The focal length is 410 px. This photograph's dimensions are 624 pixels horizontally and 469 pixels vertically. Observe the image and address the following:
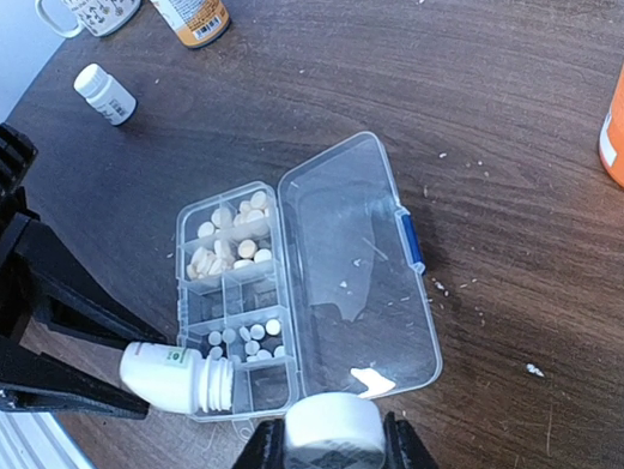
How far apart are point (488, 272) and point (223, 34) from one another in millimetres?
316

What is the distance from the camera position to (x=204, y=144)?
0.950ft

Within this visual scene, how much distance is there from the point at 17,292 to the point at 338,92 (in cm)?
22.6

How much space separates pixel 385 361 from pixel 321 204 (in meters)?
0.10

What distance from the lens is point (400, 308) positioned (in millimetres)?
193

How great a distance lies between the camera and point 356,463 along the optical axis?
0.08 m

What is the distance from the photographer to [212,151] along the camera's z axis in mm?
283

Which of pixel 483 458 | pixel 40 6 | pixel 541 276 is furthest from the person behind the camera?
pixel 40 6

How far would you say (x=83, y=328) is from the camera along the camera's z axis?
0.573 ft

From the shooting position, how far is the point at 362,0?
0.984 feet

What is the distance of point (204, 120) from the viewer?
0.30 meters

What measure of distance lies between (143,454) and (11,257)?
5.64 inches

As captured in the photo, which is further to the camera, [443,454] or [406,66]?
[406,66]

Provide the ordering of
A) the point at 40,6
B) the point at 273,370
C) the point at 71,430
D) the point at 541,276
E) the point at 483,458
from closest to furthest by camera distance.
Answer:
the point at 483,458 → the point at 541,276 → the point at 273,370 → the point at 71,430 → the point at 40,6

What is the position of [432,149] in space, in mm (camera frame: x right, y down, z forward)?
(69, -48, 221)

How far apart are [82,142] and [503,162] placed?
0.38 m

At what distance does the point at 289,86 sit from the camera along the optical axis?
0.928 feet

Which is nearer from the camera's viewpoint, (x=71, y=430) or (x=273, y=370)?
(x=273, y=370)

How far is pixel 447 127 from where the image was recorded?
0.732 feet

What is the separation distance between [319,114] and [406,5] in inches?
4.87

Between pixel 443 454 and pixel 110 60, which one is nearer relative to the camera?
pixel 443 454

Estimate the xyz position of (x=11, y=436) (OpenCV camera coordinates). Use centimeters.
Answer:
(-25.3, 17.0, 24.8)

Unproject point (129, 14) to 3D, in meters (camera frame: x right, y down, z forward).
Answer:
(-0.247, -0.290, 0.453)
